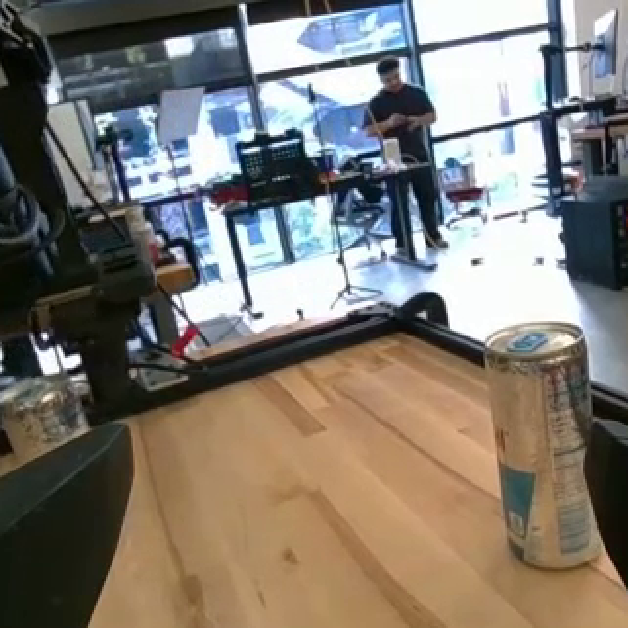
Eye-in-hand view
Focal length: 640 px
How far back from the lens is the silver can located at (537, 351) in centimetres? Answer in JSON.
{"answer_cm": 32.6}
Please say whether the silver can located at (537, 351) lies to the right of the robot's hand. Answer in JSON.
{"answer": true}
